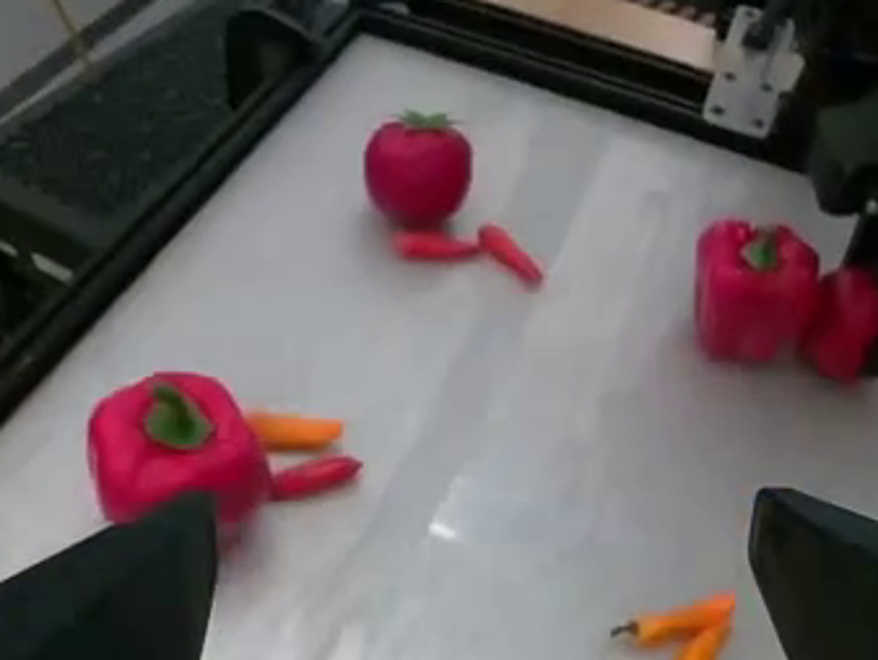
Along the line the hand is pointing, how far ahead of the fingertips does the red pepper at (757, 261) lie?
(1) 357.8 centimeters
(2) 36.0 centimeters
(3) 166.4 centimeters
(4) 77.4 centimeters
(2)
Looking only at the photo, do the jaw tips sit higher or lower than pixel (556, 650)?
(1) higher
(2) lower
(1)
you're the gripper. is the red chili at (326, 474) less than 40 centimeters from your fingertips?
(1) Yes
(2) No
(1)
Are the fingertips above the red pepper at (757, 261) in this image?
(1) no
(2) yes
(1)
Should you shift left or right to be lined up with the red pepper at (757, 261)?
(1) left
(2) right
(2)
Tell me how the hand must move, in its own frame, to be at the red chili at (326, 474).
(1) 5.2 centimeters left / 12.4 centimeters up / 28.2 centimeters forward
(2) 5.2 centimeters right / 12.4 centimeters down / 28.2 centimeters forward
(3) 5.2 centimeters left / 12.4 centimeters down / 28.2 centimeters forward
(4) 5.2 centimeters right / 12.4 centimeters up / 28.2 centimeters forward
(3)
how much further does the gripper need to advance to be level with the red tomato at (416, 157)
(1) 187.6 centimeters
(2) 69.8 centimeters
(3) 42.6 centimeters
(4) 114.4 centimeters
(3)
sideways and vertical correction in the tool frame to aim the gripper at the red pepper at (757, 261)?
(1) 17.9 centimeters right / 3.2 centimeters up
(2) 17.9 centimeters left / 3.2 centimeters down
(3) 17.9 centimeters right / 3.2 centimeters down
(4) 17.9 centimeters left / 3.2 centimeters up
(3)
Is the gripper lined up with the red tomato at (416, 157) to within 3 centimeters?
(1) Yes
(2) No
(1)
